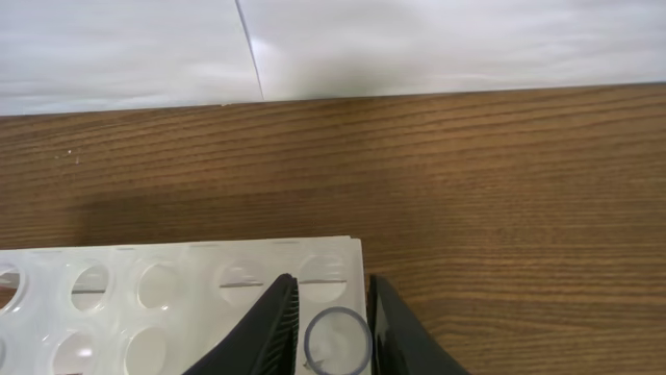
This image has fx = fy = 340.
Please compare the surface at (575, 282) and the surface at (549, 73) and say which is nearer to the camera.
the surface at (575, 282)

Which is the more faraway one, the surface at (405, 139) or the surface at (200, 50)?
the surface at (405, 139)

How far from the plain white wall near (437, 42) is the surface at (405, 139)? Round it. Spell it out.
three inches

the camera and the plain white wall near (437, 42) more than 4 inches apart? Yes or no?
yes

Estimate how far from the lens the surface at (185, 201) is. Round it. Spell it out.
nine inches

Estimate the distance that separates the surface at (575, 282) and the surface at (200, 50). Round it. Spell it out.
eleven inches

